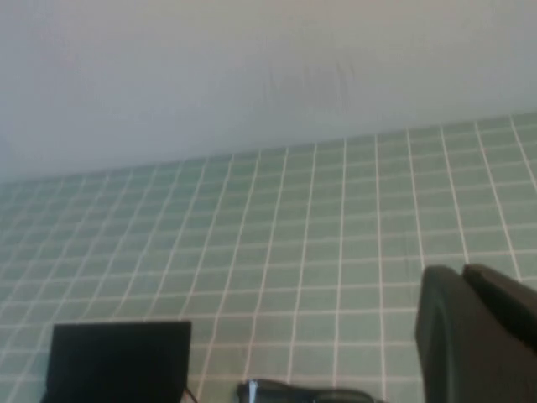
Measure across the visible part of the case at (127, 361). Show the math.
True span: about 16.7 cm
Edges: (48, 361), (189, 361)
Span in the image = 189 - 48 = 141 px
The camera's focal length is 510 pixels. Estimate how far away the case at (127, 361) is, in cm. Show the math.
Distance = focal length * true span / span in the image = 510 * 16.7 / 141 = 60.4 cm
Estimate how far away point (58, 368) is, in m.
0.579
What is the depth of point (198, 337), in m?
0.637
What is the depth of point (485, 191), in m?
0.699
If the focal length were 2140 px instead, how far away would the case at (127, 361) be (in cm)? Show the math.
Distance = focal length * true span / span in the image = 2140 * 16.7 / 141 = 253.5 cm
